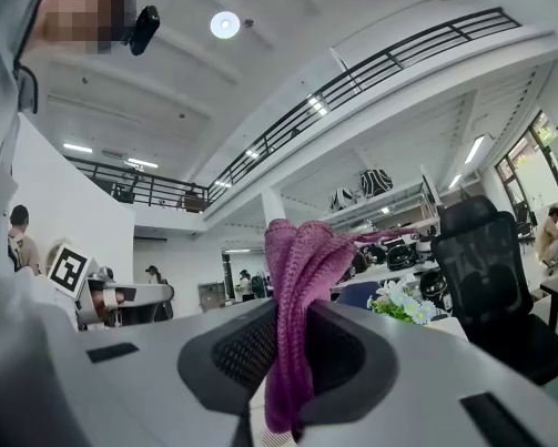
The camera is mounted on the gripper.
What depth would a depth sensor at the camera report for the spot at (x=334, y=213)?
~6.4 feet
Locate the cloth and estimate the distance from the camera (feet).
(x=297, y=311), 0.3 feet
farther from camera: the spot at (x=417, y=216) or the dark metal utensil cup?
dark metal utensil cup not found
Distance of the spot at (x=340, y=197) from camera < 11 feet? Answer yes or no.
yes
